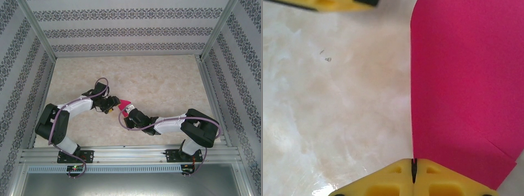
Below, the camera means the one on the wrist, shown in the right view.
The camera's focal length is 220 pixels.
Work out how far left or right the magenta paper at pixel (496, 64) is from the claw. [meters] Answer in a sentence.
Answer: Compared with the fingertips, the magenta paper at pixel (496, 64) sits off to the side by 0.050 m to the right.
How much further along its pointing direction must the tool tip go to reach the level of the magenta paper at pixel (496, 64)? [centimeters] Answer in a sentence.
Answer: Along where the gripper points, the separation between its tips and the magenta paper at pixel (496, 64) is 5.6 cm.
